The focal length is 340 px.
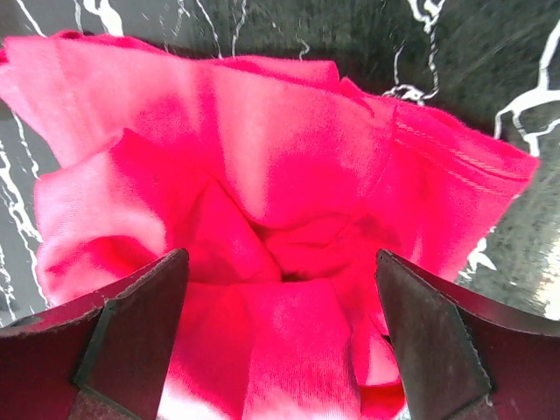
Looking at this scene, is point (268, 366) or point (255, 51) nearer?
point (268, 366)

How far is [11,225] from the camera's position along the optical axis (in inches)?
11.06

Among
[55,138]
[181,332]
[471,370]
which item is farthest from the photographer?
[55,138]

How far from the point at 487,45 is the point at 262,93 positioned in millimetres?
84

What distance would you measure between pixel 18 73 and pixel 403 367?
0.650 ft

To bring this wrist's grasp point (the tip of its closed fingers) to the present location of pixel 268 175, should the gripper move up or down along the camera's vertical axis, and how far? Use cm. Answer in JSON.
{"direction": "up", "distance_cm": 3.5}

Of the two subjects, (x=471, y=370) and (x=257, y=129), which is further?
(x=257, y=129)

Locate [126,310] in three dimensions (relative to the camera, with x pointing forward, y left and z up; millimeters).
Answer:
(92, 42, -26)

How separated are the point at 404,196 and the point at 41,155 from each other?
0.236 m

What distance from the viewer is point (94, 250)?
137mm

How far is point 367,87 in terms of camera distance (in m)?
0.144

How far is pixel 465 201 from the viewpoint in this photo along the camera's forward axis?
12.7 cm

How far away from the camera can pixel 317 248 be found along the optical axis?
0.537 ft

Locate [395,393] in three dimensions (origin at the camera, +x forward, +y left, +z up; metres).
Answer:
(0.167, -0.055, -0.088)

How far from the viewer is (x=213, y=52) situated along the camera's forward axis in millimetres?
160

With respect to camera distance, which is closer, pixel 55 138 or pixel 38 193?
pixel 38 193

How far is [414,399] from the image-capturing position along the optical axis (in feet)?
0.350

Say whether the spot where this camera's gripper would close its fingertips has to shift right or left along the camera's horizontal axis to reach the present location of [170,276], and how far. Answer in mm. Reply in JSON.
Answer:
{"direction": "left", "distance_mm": 40}

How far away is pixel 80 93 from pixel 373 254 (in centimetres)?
15.1

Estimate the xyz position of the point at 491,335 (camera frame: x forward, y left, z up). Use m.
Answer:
(0.067, -0.041, -0.024)

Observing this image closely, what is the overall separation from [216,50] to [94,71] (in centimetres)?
5.4

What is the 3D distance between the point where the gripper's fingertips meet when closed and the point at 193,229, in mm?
40

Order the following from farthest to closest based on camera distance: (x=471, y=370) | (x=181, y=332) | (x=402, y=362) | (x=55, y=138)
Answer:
(x=55, y=138) > (x=181, y=332) > (x=402, y=362) > (x=471, y=370)

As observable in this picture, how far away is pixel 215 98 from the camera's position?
0.139m

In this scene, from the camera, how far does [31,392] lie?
6.0 cm

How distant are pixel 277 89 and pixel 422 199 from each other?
0.071m

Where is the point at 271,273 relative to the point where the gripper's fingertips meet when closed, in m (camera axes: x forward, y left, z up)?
(0.013, 0.004, -0.009)
